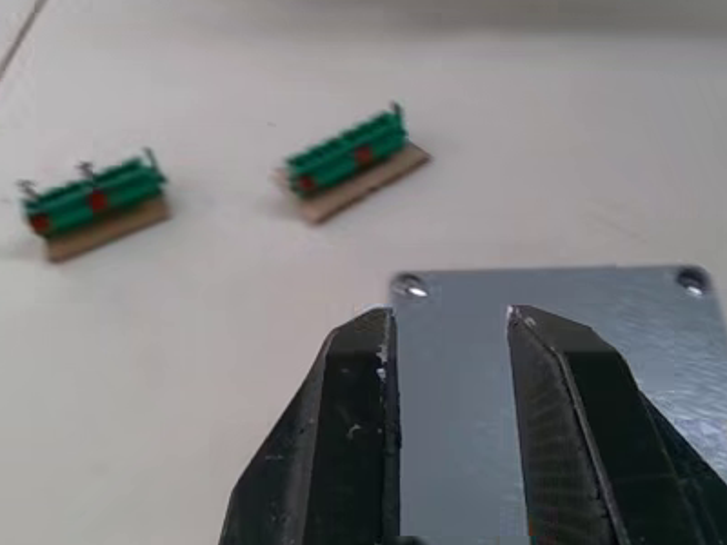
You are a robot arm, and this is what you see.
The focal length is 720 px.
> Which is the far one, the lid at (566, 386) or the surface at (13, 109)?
The surface at (13, 109).
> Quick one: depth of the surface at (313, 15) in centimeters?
33.0 cm.
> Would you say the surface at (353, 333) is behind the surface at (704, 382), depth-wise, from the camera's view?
No.
